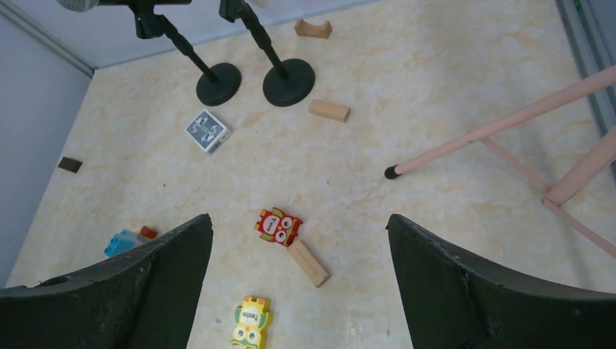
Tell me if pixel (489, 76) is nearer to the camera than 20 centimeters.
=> no
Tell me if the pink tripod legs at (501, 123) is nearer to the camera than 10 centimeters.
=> no
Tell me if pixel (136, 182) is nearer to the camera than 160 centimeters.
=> yes
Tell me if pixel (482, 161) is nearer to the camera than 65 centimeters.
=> yes
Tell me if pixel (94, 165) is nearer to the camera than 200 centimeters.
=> yes
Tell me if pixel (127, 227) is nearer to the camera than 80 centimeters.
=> yes
